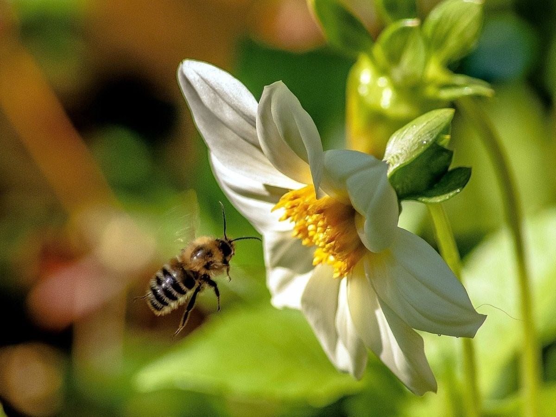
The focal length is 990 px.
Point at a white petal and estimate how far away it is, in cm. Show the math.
Pixel: (388, 336)
Opposite edges: (348, 277), (433, 391)
Apparent size = sqrt((433 - 348)^2 + (391 - 277)^2) = 142 px
True size: about 1.9 cm
Distance = focal length * true size / apparent size = 990 * 1.9 / 142 = 13.2 cm
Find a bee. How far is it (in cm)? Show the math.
Pixel: (191, 274)
Opposite edges: (152, 311), (253, 236)
Apparent size = sqrt((253 - 152)^2 + (311 - 236)^2) = 126 px
True size: about 2.0 cm
Distance = focal length * true size / apparent size = 990 * 2.0 / 126 = 15.7 cm
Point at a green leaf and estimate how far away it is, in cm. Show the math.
Pixel: (250, 361)
Opposite edges: (141, 370), (361, 384)
Apparent size = sqrt((361 - 141)^2 + (384 - 370)^2) = 220 px
True size: about 4.1 cm
Distance = focal length * true size / apparent size = 990 * 4.1 / 220 = 18.4 cm
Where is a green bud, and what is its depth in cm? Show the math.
Pixel: (378, 108)
Opposite edges: (368, 152), (386, 74)
Apparent size = sqrt((386 - 368)^2 + (152 - 74)^2) = 80 px
True size: about 1.2 cm
Distance = focal length * true size / apparent size = 990 * 1.2 / 80 = 14.8 cm
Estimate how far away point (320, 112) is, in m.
0.240
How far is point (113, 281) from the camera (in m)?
0.271
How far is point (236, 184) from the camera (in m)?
0.142
